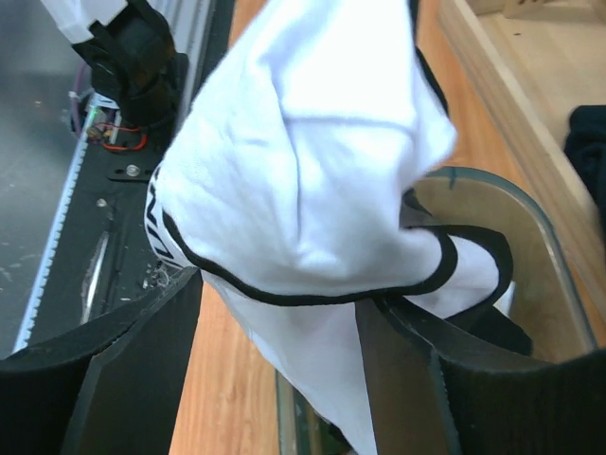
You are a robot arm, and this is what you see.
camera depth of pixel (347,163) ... 8.9cm
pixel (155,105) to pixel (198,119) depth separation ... 34.1cm
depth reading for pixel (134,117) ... 46.0cm
